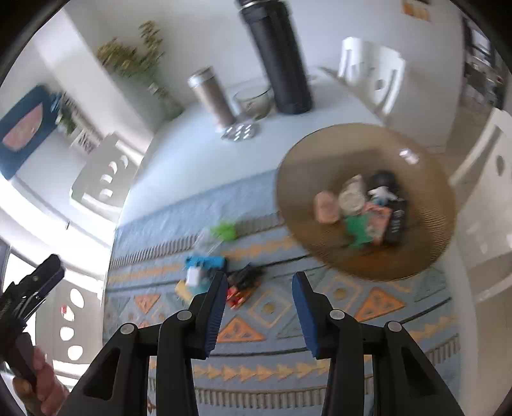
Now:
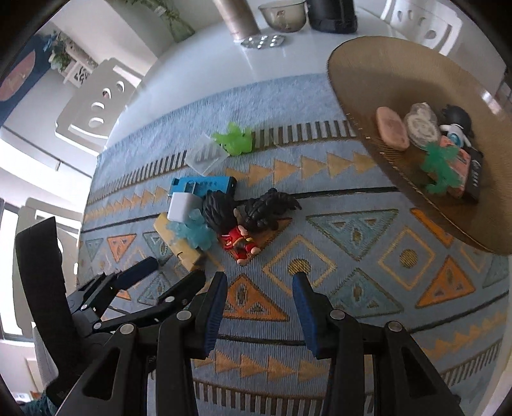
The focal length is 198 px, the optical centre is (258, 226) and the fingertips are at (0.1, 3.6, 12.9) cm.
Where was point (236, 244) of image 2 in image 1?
[231, 297]
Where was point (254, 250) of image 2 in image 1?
[242, 299]
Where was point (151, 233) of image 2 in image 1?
[173, 294]
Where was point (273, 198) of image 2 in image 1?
[250, 269]
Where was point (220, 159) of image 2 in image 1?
[216, 244]
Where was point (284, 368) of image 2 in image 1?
[268, 370]
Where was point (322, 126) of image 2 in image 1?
[280, 215]
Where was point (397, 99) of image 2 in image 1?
[336, 178]
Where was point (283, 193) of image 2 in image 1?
[256, 265]
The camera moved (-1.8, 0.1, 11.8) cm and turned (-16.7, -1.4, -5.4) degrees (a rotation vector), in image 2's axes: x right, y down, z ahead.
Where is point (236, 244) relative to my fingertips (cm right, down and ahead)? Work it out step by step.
Same point in image 1: (231, 297)
Lens distortion: too large to triangulate
Depth ≈ 15.9 cm
Right of the camera = (x - centre x) * depth / focal length = (236 - 258) * 15.9 / 198 = -1.8 cm
Down from the camera = (y - centre y) * depth / focal length = (244 - 226) * 15.9 / 198 = 1.4 cm
From the fingertips = (right, down, depth) - fingertips = (-1.8, 1.4, 15.9) - (0.1, 3.6, 12.9) = (-1.9, -2.2, 3.0) cm
If I closed now, would that point be between the fingertips? no
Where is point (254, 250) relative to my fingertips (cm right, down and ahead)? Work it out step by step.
Same point in image 1: (242, 299)
Lens distortion: too large to triangulate
Depth ≈ 15.4 cm
Right of the camera = (x - centre x) * depth / focal length = (254 - 258) * 15.4 / 198 = -0.3 cm
Down from the camera = (y - centre y) * depth / focal length = (250 - 226) * 15.4 / 198 = 1.9 cm
From the fingertips = (right, down, depth) - fingertips = (-0.3, 1.9, 15.4) - (0.1, 3.6, 12.9) = (-0.4, -1.7, 2.5) cm
If I closed now, would that point be between the fingertips? no
